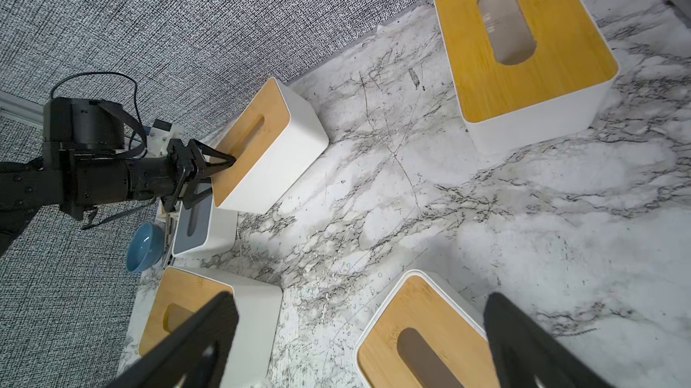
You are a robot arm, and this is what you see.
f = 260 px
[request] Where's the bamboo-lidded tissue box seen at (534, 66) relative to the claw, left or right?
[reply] Should be right.
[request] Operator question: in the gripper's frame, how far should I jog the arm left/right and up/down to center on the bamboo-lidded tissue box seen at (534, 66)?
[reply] It's 6.6in right and 2.1in up in the gripper's frame.
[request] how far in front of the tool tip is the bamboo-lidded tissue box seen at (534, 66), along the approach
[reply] That'd be 8.1in.
